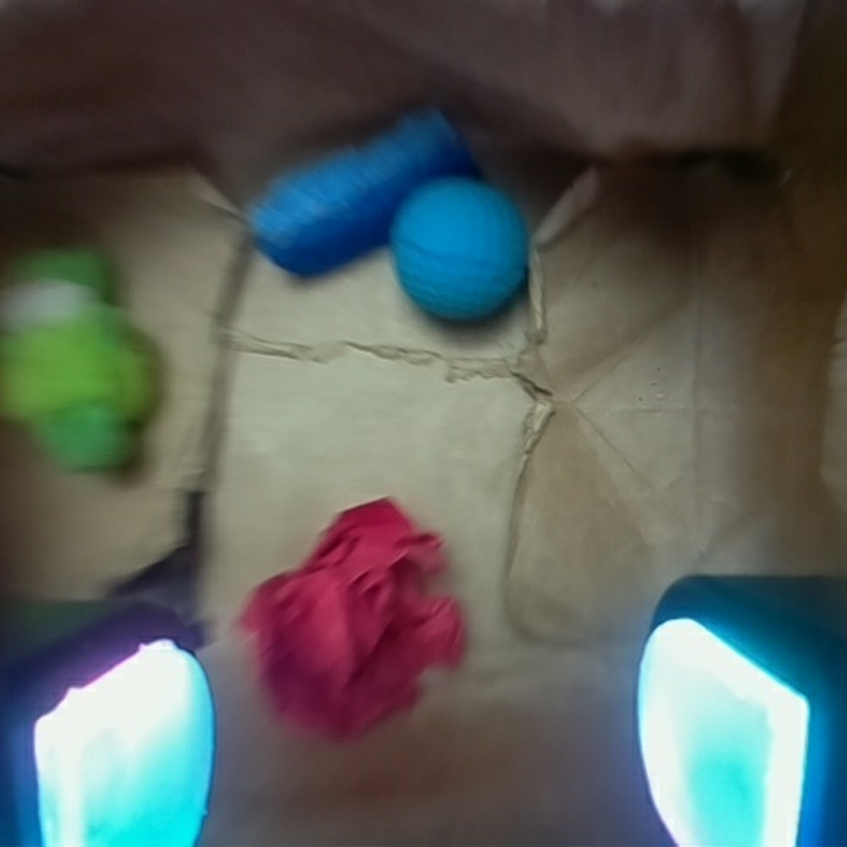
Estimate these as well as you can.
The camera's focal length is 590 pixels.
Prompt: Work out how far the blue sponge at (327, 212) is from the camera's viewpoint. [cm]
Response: The distance between the lens and the blue sponge at (327, 212) is 17.4 cm.

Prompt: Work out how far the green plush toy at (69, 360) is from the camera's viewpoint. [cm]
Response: The distance between the lens and the green plush toy at (69, 360) is 17.2 cm.

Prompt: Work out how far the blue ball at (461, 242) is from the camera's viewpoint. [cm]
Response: The distance between the lens and the blue ball at (461, 242) is 15.6 cm.

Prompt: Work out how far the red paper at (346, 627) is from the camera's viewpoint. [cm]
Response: The distance between the lens and the red paper at (346, 627) is 14.3 cm.

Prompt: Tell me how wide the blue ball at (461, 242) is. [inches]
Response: Measured across, the blue ball at (461, 242) comes to 1.5 in.

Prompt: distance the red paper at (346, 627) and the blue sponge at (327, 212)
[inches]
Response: The red paper at (346, 627) and the blue sponge at (327, 212) sit about 4.7 in from each other.

